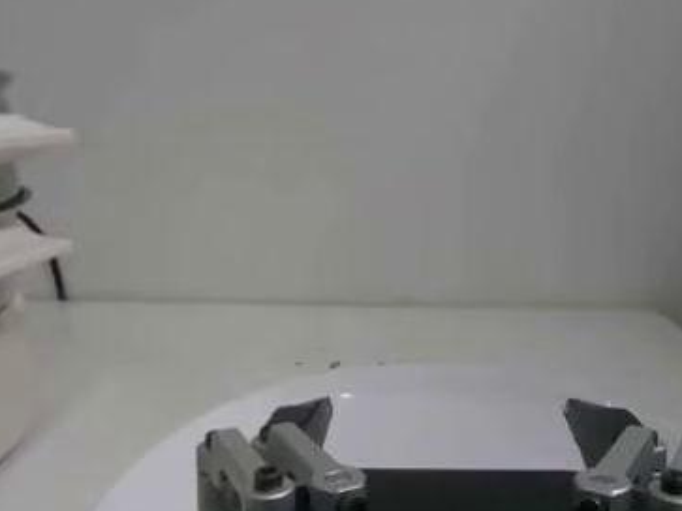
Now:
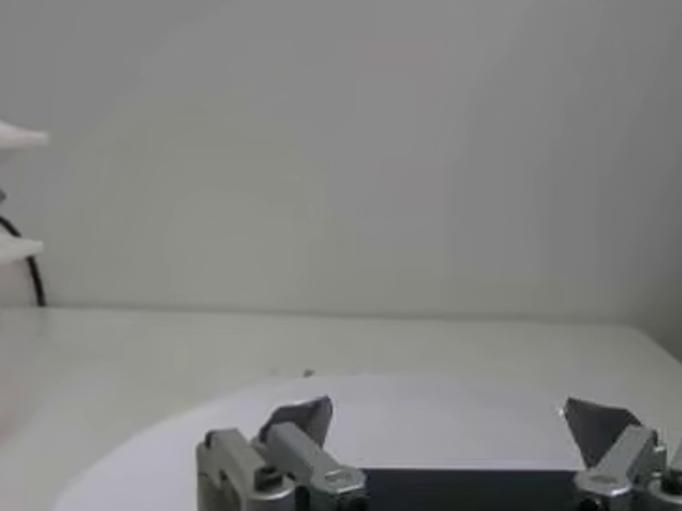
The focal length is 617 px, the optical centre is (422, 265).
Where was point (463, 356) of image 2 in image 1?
[488, 346]
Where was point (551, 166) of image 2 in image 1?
[574, 152]
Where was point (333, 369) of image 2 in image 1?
[356, 360]
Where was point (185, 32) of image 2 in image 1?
[201, 23]
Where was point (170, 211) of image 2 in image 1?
[189, 204]
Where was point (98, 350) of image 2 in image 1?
[123, 346]
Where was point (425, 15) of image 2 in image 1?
[444, 1]
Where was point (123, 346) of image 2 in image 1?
[147, 341]
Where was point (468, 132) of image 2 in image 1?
[489, 119]
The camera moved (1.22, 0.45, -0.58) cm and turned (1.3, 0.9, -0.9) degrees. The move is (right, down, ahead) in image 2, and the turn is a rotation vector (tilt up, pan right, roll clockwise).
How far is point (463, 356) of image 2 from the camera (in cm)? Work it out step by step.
In image 1: (488, 346)
Lens distortion: small
Without the rotation = (488, 346) rotated by (-1.3, -0.9, 0.9) degrees = (477, 361)
Parallax in x = 477 − 463 = 14 px
Pixels from centre = 477 − 422 = 55 px
Depth = (focal length × move right − pixels from centre × move ahead) / parallax = (617 × 1.22 − 55 × (-0.58)) / 14 = (752.74 − (-31.9)) / 14 = 784.64 / 14 = 56.0 cm
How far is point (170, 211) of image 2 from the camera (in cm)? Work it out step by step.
In image 1: (189, 204)
Lens distortion: small
Without the rotation = (189, 204) rotated by (-1.3, -0.9, 0.9) degrees = (179, 214)
Parallax in x = 179 − 170 = 9 px, too small to triangulate
Estimated depth ≈ 62.6 cm
